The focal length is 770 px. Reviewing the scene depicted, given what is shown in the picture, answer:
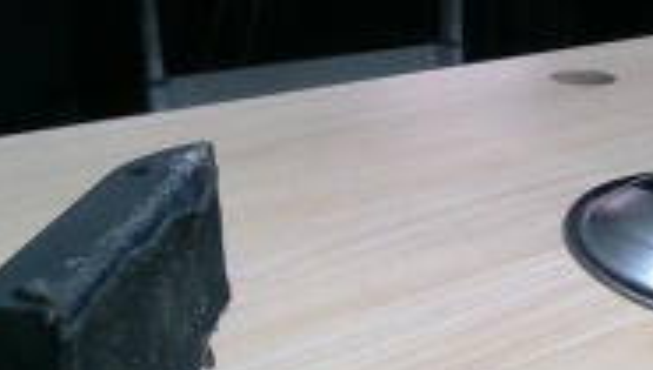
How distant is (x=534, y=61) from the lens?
0.577 metres

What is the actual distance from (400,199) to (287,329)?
11.1 cm

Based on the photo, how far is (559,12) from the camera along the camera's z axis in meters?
1.296

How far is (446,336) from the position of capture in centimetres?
24.6

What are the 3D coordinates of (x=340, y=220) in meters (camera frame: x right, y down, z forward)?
(0.007, 0.015, 0.333)

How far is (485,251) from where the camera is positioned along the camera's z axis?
29.6 centimetres

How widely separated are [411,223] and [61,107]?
1288mm

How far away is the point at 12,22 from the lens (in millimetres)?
1435

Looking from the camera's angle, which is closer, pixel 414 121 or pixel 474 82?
pixel 414 121

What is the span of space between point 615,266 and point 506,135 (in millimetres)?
162

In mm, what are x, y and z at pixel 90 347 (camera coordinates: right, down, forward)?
(-19, 14, 70)

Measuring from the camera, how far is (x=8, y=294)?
0.224ft

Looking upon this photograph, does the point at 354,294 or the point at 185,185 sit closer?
the point at 185,185

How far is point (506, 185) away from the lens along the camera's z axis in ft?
1.170

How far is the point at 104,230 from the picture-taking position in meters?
0.078

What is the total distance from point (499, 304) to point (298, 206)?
119 mm

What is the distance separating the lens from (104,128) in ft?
1.537

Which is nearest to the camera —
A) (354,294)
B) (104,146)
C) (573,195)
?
(354,294)

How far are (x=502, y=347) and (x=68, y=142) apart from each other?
0.296 m

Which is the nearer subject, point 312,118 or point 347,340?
point 347,340

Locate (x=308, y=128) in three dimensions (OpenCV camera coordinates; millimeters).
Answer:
(-9, -33, 451)

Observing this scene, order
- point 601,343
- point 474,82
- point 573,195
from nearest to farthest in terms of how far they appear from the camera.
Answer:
point 601,343 < point 573,195 < point 474,82

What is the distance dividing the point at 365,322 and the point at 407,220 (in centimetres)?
8.0
